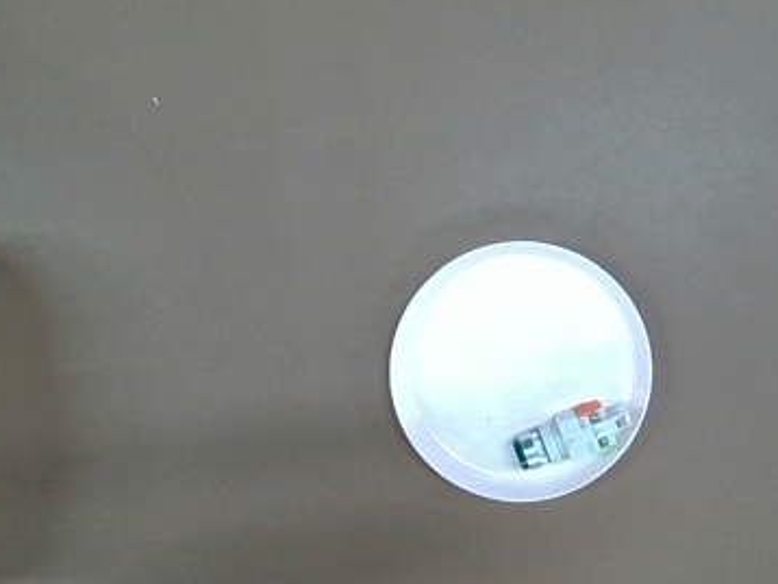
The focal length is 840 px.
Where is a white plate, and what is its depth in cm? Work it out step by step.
Position in the image: (520, 333)
Opposite edges: (390, 371), (650, 371)
Apparent span = 650 - 390 = 260 px
True span ~ 18.4 cm
Depth = focal length * true span / apparent span = 840 * 18.4 / 260 = 59.4 cm
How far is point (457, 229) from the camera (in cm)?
59.5
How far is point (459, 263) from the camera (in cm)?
58.7
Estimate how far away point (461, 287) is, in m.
0.59
